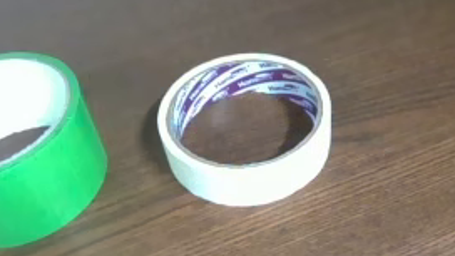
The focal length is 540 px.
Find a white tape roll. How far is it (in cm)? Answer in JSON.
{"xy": [238, 74], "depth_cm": 31.6}
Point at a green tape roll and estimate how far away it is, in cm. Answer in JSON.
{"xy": [4, 203], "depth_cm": 23.9}
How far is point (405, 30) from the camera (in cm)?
36.2
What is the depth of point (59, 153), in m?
0.24
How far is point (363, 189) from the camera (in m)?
0.28
